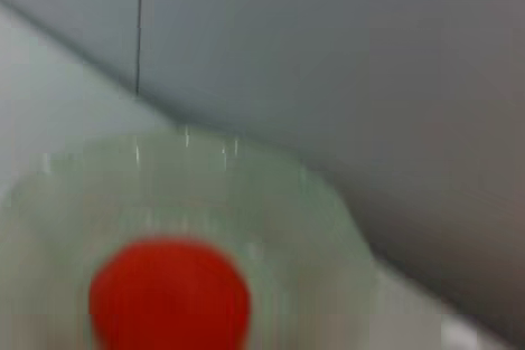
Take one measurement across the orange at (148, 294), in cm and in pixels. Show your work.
True size ≈ 8.6 cm
Endpoints: (88, 294), (250, 294)
Apparent size = 250 − 88 = 162 px
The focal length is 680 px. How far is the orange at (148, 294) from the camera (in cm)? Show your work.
Depth = focal length × true size / apparent size = 680 × 8.6 / 162 = 36.1 cm
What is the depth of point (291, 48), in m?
0.480
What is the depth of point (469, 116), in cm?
41.4
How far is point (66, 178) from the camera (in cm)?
42.7
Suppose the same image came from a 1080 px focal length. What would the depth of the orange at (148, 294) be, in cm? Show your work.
Depth = focal length × true size / apparent size = 1080 × 8.6 / 162 = 57.3 cm
